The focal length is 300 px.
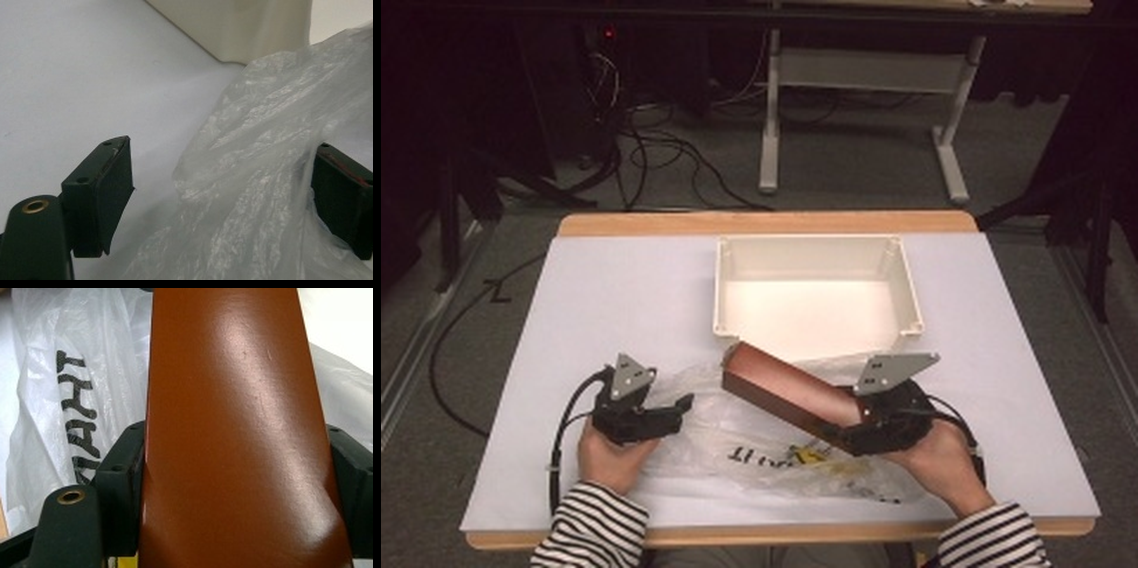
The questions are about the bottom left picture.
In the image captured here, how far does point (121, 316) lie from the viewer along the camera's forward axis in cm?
24.1

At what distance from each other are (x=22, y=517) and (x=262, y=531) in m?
0.159

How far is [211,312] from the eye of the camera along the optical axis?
108 millimetres

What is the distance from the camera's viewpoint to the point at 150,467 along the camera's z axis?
82 millimetres

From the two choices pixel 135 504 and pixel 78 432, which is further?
pixel 78 432

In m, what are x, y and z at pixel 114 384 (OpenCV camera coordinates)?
(-0.049, -0.030, 0.210)

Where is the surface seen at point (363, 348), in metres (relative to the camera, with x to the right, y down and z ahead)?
(0.136, -0.061, 0.223)

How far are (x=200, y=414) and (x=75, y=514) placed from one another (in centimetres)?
4.2

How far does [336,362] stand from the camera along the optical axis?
0.218 meters

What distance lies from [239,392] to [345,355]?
6.81 inches

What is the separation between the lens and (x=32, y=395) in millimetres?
212

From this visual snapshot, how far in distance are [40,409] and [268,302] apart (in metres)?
0.161

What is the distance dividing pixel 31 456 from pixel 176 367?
14.4cm

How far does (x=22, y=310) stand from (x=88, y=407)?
0.124 meters

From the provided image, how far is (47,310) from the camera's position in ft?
0.808

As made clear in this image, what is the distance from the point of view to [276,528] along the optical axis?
0.074 m

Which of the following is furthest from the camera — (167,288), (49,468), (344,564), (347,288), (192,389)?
(347,288)

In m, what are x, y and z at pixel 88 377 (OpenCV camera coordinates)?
(-0.067, -0.035, 0.212)

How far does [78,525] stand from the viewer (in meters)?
0.061

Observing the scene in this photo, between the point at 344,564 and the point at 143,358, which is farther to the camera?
the point at 143,358

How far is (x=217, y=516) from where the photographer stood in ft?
0.249

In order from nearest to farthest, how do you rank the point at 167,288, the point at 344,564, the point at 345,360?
1. the point at 344,564
2. the point at 167,288
3. the point at 345,360

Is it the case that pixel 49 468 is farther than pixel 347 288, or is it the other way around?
pixel 347 288
